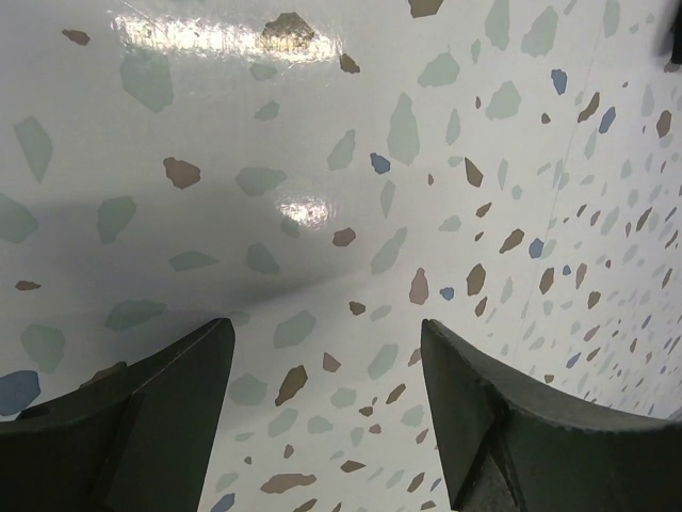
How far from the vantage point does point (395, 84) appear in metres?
0.151

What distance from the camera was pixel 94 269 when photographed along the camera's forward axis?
12.1 centimetres

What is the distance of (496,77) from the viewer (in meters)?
0.175

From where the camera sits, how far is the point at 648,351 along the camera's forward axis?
43.1 cm

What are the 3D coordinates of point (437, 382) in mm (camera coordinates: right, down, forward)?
(27, 37, 125)

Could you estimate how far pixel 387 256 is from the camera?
7.12 inches

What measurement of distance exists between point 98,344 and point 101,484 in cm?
7.1

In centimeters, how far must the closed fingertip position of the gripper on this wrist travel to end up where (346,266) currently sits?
3.2

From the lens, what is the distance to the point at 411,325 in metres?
0.207

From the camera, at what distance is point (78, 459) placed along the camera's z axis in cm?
6.3

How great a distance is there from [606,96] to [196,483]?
0.855 ft

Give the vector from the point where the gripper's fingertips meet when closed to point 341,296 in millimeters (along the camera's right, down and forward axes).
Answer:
(5, -9, 27)

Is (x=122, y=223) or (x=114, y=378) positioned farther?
(x=122, y=223)

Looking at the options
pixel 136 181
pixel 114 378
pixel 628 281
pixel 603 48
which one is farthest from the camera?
pixel 628 281

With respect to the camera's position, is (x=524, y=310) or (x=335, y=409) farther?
(x=524, y=310)

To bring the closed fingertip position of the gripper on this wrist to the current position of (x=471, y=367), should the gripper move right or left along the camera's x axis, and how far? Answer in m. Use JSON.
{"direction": "right", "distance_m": 0.037}

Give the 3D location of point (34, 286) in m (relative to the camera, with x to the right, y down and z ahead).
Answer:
(-0.087, 0.007, 0.114)

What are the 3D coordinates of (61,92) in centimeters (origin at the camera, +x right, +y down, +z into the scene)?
(-7.1, -4.1, 10.2)

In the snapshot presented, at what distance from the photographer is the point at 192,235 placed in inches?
5.21

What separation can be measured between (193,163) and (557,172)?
19.1 cm

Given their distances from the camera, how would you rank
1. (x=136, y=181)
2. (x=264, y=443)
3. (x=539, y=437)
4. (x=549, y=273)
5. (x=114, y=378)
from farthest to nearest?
(x=549, y=273)
(x=264, y=443)
(x=136, y=181)
(x=114, y=378)
(x=539, y=437)

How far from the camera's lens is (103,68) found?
0.104 metres

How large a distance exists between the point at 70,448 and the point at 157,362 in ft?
0.133

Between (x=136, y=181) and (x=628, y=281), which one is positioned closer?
(x=136, y=181)

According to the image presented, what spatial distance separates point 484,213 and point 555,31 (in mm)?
86

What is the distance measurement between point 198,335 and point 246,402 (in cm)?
5.8

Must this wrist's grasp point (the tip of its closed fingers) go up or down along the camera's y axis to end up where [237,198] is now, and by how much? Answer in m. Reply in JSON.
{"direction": "up", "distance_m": 0.044}
